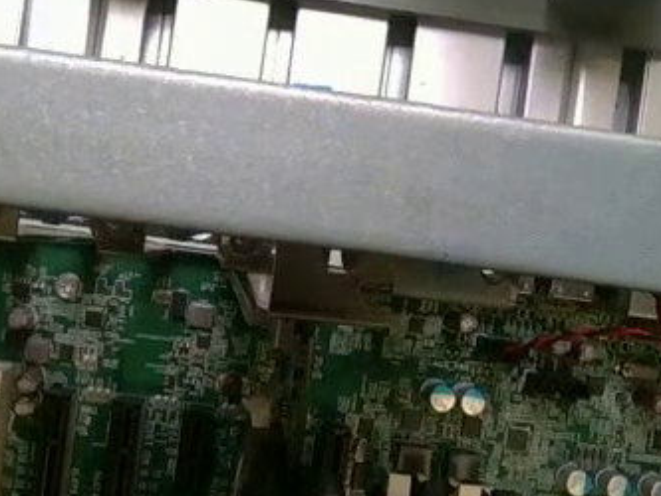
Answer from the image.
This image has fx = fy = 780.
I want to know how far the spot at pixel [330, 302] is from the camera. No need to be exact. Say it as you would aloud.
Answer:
Five inches.
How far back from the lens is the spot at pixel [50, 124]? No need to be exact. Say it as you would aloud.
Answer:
Three inches.
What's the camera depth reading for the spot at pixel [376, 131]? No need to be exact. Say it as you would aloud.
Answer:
Three inches.
